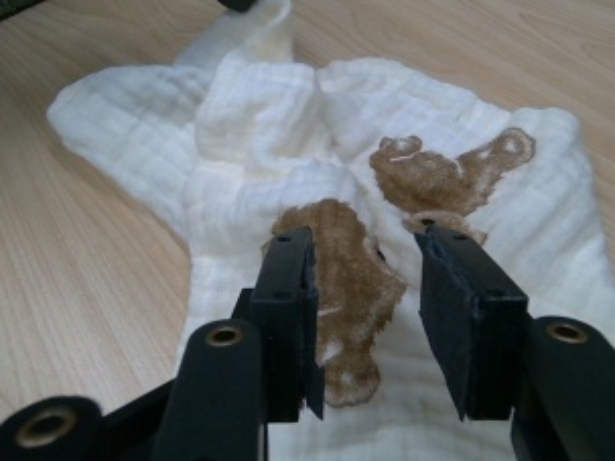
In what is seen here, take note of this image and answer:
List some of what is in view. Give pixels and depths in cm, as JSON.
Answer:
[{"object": "cloth", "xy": [246, 130], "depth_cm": 17.3}]

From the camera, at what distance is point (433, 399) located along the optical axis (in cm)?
13.9

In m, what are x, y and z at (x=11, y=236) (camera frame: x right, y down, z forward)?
(-0.130, 0.003, 0.199)

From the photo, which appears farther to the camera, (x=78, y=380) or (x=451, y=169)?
(x=451, y=169)

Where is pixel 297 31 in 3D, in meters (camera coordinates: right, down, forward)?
(-0.005, -0.114, 0.254)

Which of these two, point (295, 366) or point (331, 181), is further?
point (331, 181)

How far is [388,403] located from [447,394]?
19 millimetres

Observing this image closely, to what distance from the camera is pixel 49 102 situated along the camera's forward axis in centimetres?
24.6

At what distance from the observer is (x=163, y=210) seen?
0.191 m

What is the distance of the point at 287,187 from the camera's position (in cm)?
14.7

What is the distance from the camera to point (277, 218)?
0.143 meters

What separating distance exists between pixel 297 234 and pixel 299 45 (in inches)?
7.12

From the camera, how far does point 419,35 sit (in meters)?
0.238

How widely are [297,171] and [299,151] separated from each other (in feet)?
0.059

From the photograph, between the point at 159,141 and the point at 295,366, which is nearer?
the point at 295,366

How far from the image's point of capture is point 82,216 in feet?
0.654

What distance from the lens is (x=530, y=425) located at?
6.7cm

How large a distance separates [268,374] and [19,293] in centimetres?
15.4
